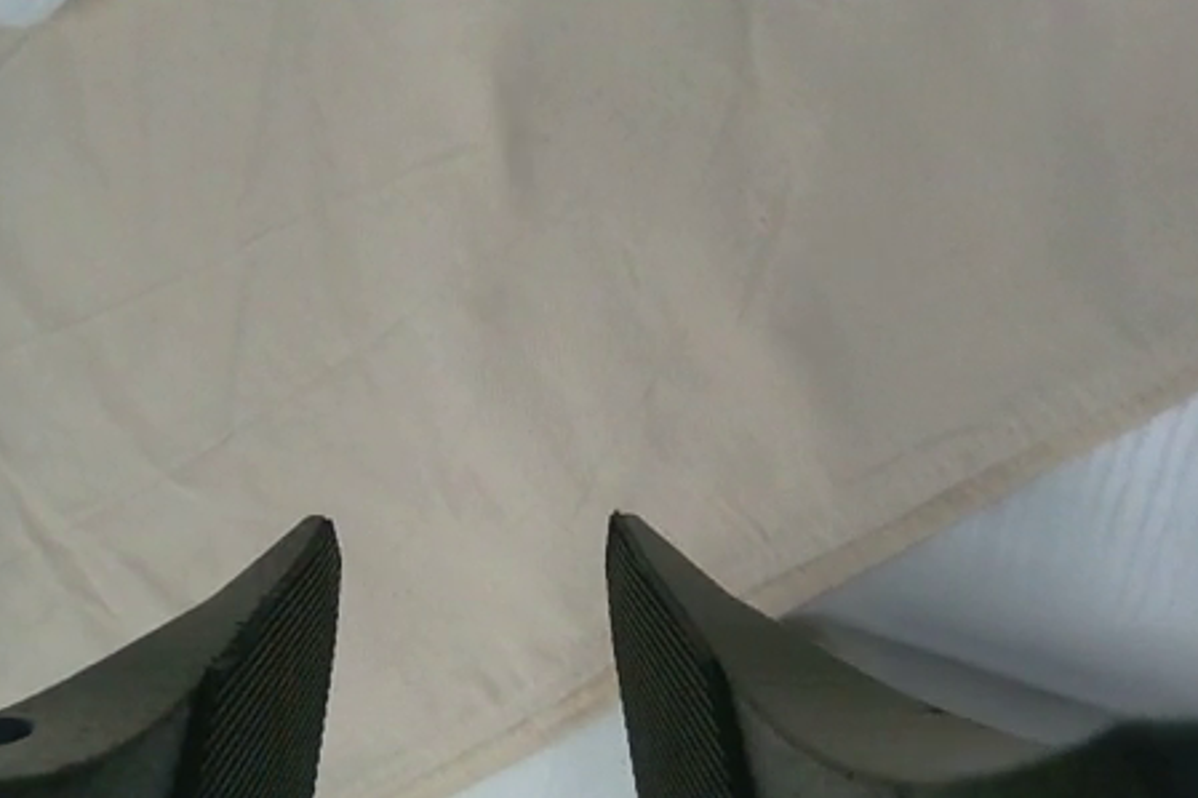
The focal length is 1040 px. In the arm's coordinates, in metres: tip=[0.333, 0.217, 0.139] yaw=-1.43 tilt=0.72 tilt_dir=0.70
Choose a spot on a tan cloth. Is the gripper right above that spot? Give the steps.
Tan cloth: pixel (753, 156)
Going straight down, the gripper lands at: (682, 369)
Error right in the picture ≈ 0.014 m
Error up in the picture ≈ 0.051 m
Picture right, in the arm's axes = (cos(yaw), sin(yaw)) = (cos(-1.43), sin(-1.43)) = (0.140, -0.990)
Picture up, in the arm's axes = (-sin(yaw), cos(yaw)) = (0.990, 0.140)
Move = error right * picture right + error up * picture up = 0.014 * (0.140, -0.990) + 0.051 * (0.990, 0.140) = (0.052, -0.007) m
New position = tip + move = (0.333, 0.217) + (0.052, -0.007) = (0.385, 0.210) m
Length of the move = sqrt(0.052^2 + (-0.007)^2) = 0.052 m
Lined up (within 0.02 m)? 0.052 >= 0.02, so no
